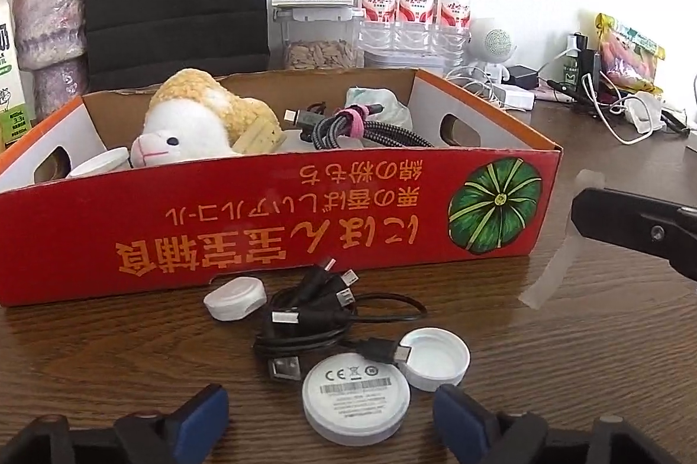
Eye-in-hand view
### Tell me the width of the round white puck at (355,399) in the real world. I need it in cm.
Looks like 4 centimetres.

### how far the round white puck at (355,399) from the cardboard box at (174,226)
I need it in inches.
Straight line: 5 inches.

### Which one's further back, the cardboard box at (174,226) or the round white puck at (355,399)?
the cardboard box

